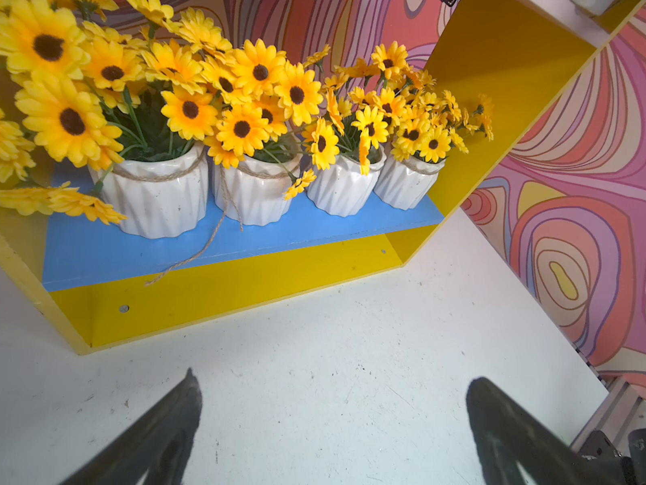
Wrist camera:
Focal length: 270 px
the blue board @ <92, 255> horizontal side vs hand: Left.
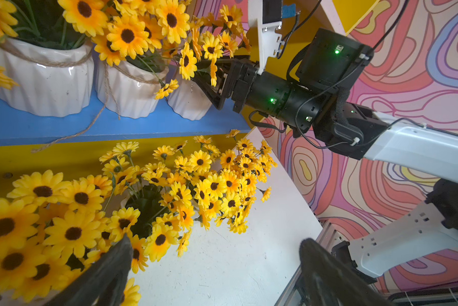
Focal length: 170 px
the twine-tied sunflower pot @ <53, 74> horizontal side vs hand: Left.
